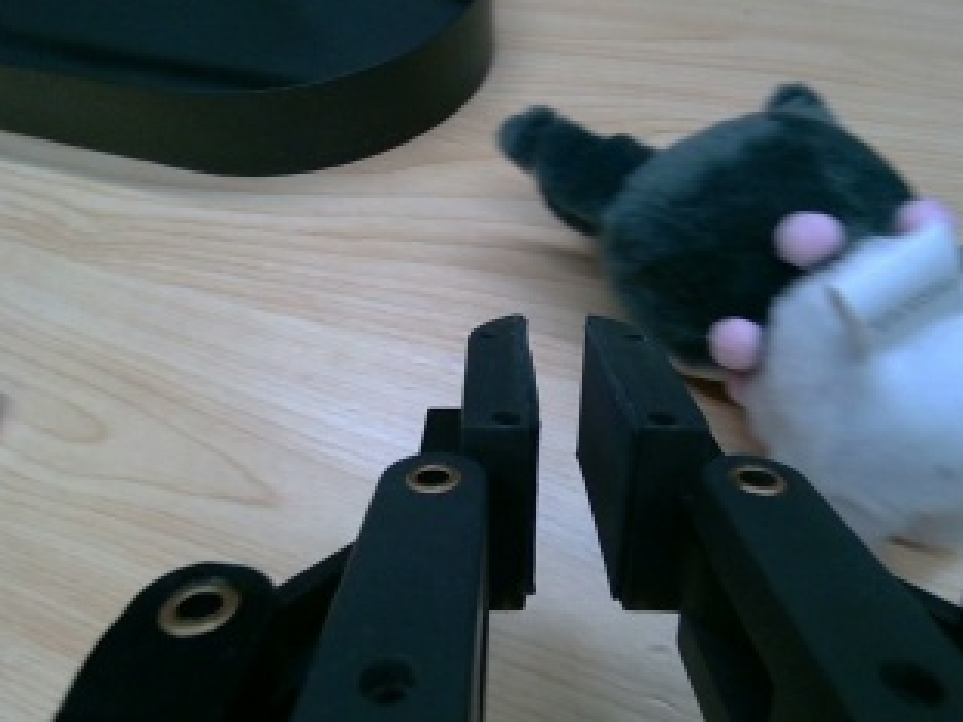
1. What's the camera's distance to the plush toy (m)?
0.102
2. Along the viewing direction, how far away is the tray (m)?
0.260
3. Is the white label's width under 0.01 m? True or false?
False.
